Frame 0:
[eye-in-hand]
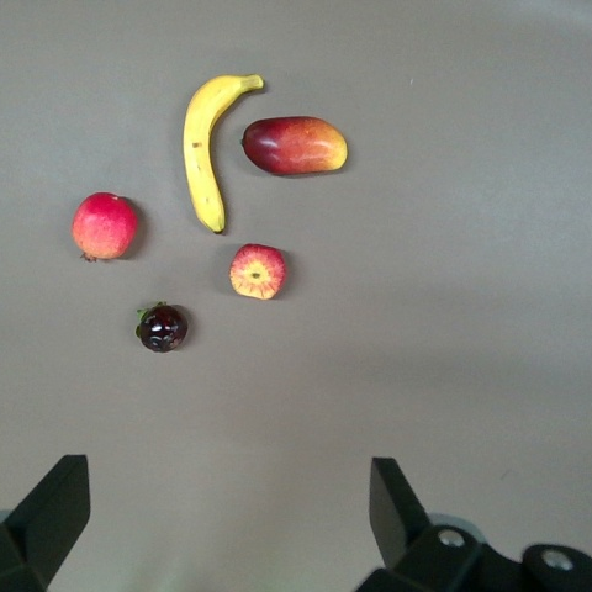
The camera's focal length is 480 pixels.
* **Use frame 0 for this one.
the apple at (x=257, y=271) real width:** 2.7 inches
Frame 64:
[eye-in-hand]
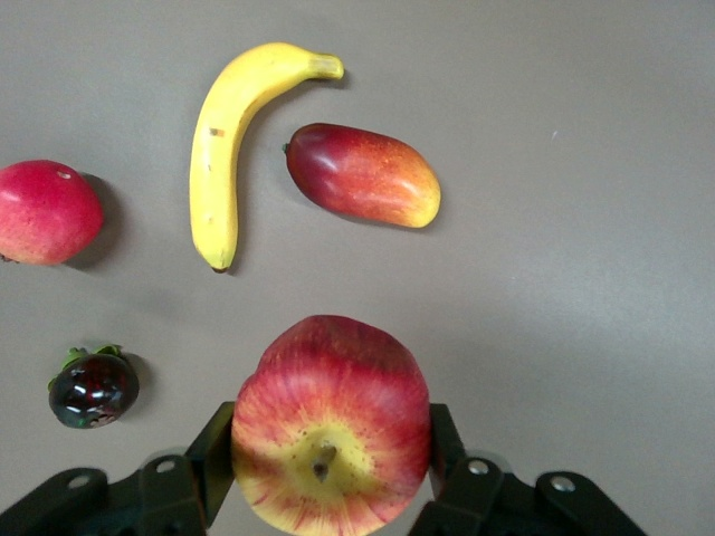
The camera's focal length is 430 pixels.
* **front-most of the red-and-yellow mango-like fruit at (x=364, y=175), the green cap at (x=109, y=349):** The red-and-yellow mango-like fruit
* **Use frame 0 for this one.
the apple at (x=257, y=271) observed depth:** 22.1 inches
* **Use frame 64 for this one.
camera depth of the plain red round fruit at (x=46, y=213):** 12.0 inches
